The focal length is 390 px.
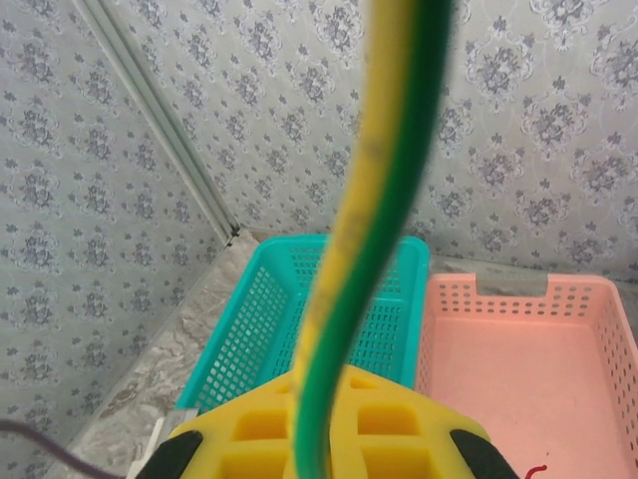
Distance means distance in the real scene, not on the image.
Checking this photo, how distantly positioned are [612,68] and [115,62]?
0.661 metres

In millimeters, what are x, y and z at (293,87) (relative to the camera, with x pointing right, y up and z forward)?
(-37, 213, 543)

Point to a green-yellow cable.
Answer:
[364,230]

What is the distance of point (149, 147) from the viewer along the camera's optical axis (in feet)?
2.255

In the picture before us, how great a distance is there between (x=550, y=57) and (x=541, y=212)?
0.668 ft

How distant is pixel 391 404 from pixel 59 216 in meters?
0.644

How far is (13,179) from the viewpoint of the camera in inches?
20.33

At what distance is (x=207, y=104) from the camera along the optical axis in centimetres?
64.0

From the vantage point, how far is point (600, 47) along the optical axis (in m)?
0.360

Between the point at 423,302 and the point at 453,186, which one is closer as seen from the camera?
the point at 423,302

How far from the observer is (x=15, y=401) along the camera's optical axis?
21.80 inches

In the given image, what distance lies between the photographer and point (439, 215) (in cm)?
59.5

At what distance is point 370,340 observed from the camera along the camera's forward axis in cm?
55.3

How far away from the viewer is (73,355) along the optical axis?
61.7 centimetres

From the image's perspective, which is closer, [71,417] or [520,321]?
[520,321]

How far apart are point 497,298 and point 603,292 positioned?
0.366 feet

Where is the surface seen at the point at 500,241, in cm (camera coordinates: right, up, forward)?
(27.0, -0.3, 57.9)

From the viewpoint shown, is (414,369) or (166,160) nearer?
(414,369)
